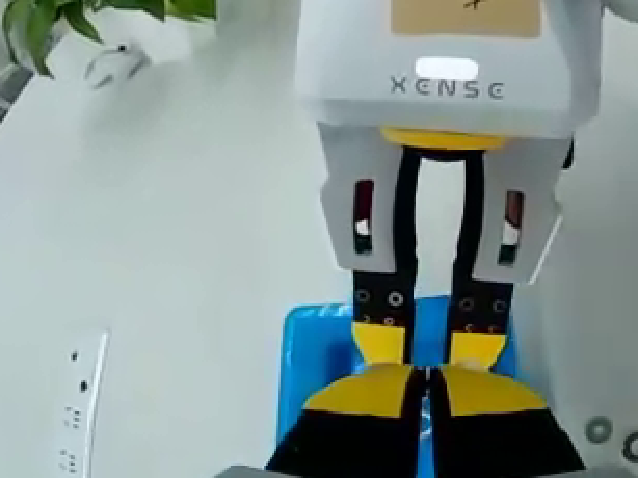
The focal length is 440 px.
| the surface at x=250, y=373 z distance from camera | 295 millimeters. |
| the surface at x=468, y=248 depth value | 149 millimeters. |
| range the surface at x=242, y=202 to the surface at x=250, y=373 | 149 millimeters. |
| the surface at x=343, y=46-to-surface at x=138, y=433 depth gap | 230 millimeters. |
| the surface at x=520, y=206 depth value | 135 millimeters. |
| nearer to lens (the surface at x=329, y=71 / the surface at x=242, y=202) | The surface at x=329, y=71. |
| the surface at x=329, y=71 → the surface at x=138, y=433 length | 326 millimeters. |
